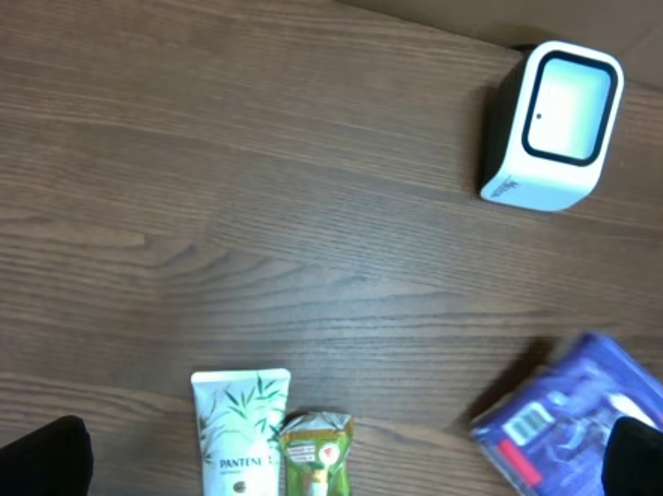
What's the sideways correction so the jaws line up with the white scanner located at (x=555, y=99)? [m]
0.178 m right.

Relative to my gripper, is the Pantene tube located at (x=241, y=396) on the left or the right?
Left.

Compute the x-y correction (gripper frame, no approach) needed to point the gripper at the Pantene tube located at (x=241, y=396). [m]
0.076 m left; 0.180 m down.

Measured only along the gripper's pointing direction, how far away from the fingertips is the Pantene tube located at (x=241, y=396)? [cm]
About 22.7 cm.

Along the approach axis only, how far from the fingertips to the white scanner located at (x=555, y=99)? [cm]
About 35.1 cm.

